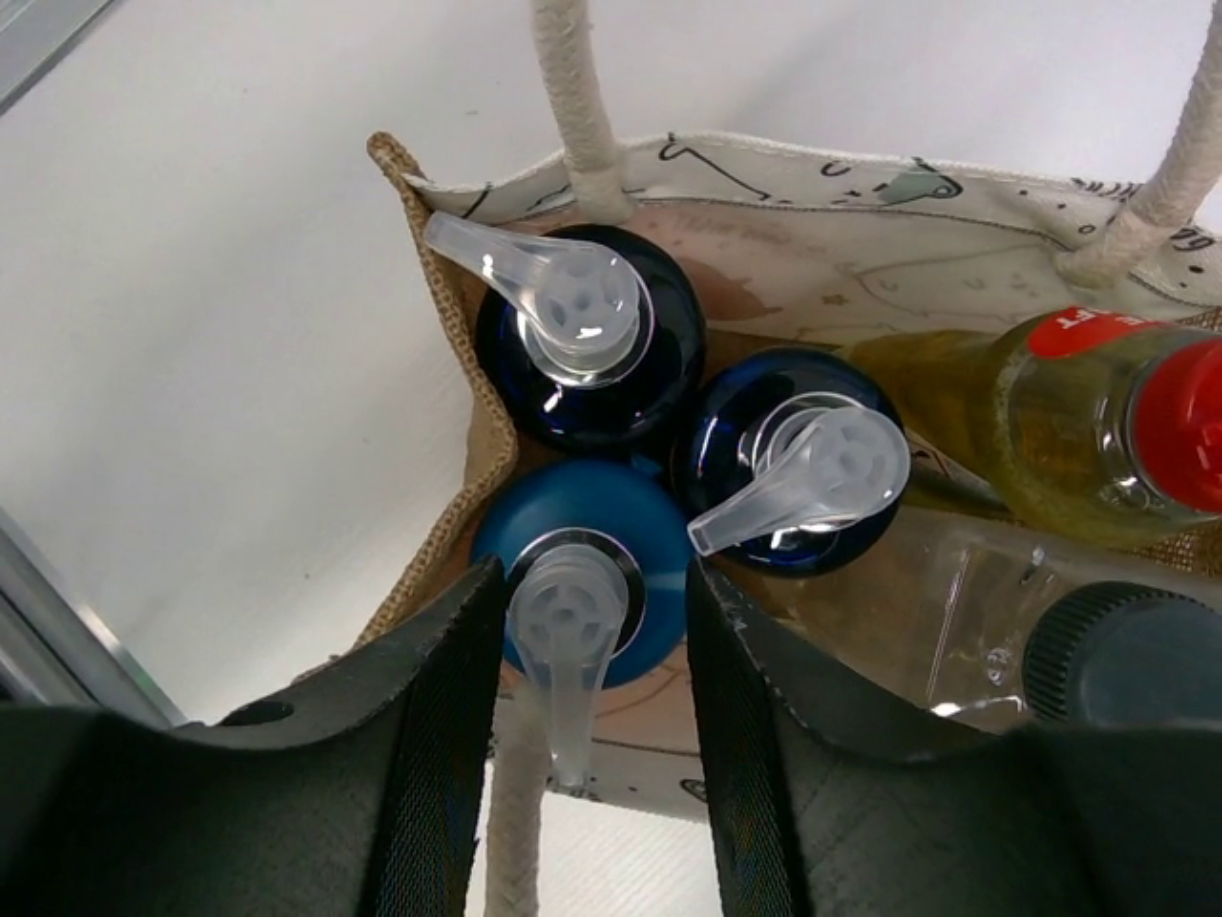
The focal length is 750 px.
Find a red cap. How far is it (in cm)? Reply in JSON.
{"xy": [1177, 419], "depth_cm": 11.6}
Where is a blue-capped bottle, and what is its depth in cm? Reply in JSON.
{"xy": [592, 323], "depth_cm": 13.1}
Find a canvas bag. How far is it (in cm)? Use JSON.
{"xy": [825, 247], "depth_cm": 20.2}
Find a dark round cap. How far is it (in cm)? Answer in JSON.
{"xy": [1127, 654], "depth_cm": 12.8}
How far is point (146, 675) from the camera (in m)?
0.31
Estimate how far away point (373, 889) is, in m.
0.07
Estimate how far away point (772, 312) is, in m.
0.27
